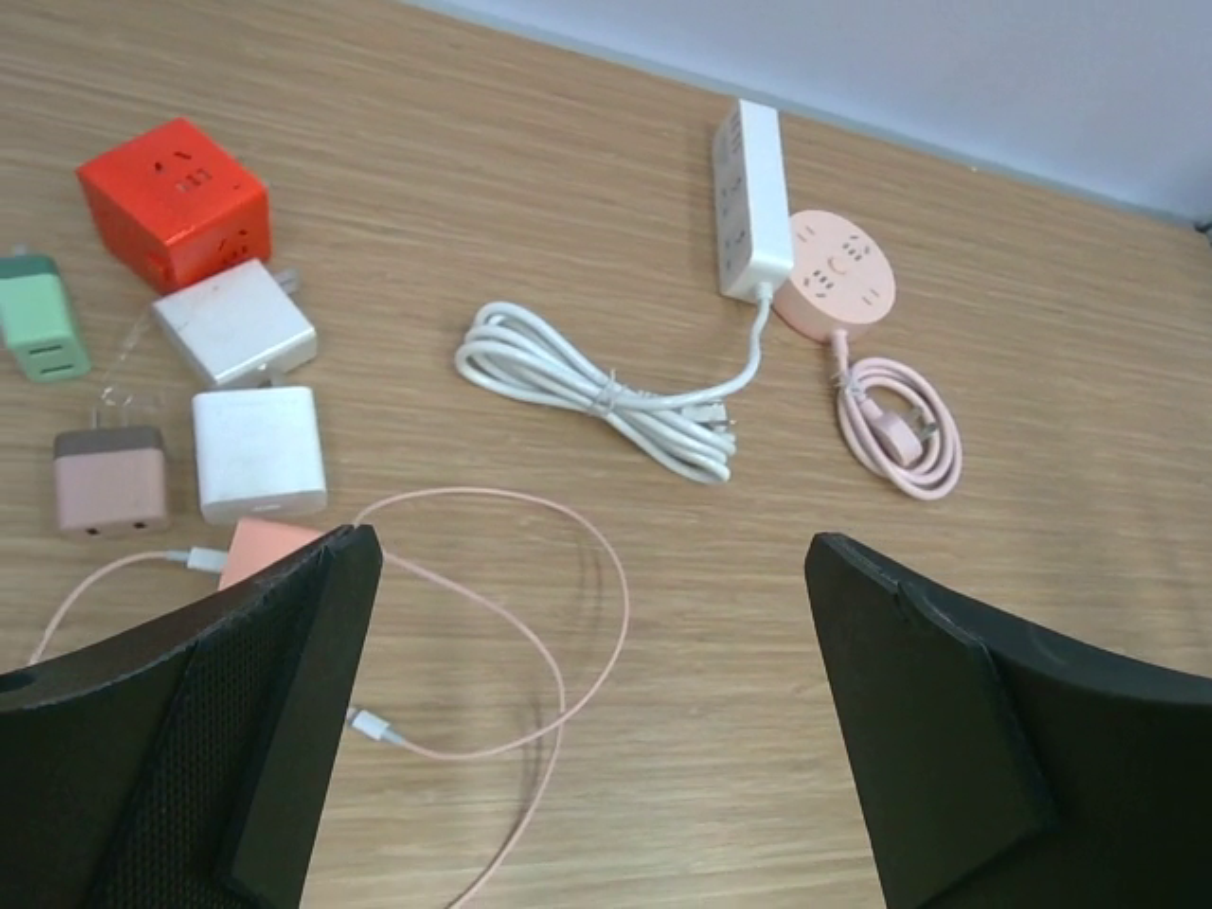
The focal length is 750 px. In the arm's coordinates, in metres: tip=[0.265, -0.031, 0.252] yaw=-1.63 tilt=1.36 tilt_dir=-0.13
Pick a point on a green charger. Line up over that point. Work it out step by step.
Green charger: pixel (40, 326)
Going straight down, the gripper lands at: (431, 715)
Gap right in the image ~ -0.190 m
Gap up in the image ~ 0.147 m
Image right, in the arm's axes = (cos(yaw), sin(yaw)) = (cos(-1.63), sin(-1.63)) = (-0.059, -0.998)
Image up, in the arm's axes = (-sin(yaw), cos(yaw)) = (0.998, -0.059)
Move = gap right * image right + gap up * image up = -0.190 * (-0.059, -0.998) + 0.147 * (0.998, -0.059) = (0.158, 0.181) m
Goal = tip + move = (0.265, -0.031) + (0.158, 0.181) = (0.423, 0.150) m
Length of the move = sqrt(0.158**2 + 0.181**2) = 0.240 m
Lined up to begin with (within 0.02 m)? 0.240 >= 0.02, so no
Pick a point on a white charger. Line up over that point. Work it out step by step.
White charger: pixel (258, 449)
Going straight down, the gripper lands at: (431, 715)
Gap right in the image ~ -0.095 m
Gap up in the image ~ 0.108 m
Image right, in the arm's axes = (cos(yaw), sin(yaw)) = (cos(-1.63), sin(-1.63)) = (-0.059, -0.998)
Image up, in the arm's axes = (-sin(yaw), cos(yaw)) = (0.998, -0.059)
Move = gap right * image right + gap up * image up = -0.095 * (-0.059, -0.998) + 0.108 * (0.998, -0.059) = (0.113, 0.088) m
Goal = tip + move = (0.265, -0.031) + (0.113, 0.088) = (0.378, 0.057) m
Length of the move = sqrt(0.113**2 + 0.088**2) = 0.143 m
Lined up to begin with (within 0.02 m)? 0.143 >= 0.02, so no
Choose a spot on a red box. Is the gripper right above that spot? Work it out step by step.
Red box: pixel (178, 209)
Going straight down, the gripper lands at: (431, 715)
Gap right in the image ~ -0.147 m
Gap up in the image ~ 0.209 m
Image right, in the arm's axes = (cos(yaw), sin(yaw)) = (cos(-1.63), sin(-1.63)) = (-0.059, -0.998)
Image up, in the arm's axes = (-sin(yaw), cos(yaw)) = (0.998, -0.059)
Move = gap right * image right + gap up * image up = -0.147 * (-0.059, -0.998) + 0.209 * (0.998, -0.059) = (0.217, 0.134) m
Goal = tip + move = (0.265, -0.031) + (0.217, 0.134) = (0.482, 0.103) m
Length of the move = sqrt(0.217**2 + 0.134**2) = 0.255 m
Lined up (within 0.02 m)? 0.255 >= 0.02, so no
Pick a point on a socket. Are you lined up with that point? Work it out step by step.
Socket: pixel (754, 256)
Going straight down, the gripper lands at: (431, 715)
Gap right in the image ~ 0.171 m
Gap up in the image ~ 0.284 m
Image right, in the arm's axes = (cos(yaw), sin(yaw)) = (cos(-1.63), sin(-1.63)) = (-0.059, -0.998)
Image up, in the arm's axes = (-sin(yaw), cos(yaw)) = (0.998, -0.059)
Move = gap right * image right + gap up * image up = 0.171 * (-0.059, -0.998) + 0.284 * (0.998, -0.059) = (0.273, -0.187) m
Goal = tip + move = (0.265, -0.031) + (0.273, -0.187) = (0.538, -0.218) m
Length of the move = sqrt(0.273**2 + (-0.187)**2) = 0.331 m
Lined up (within 0.02 m)? 0.331 >= 0.02, so no
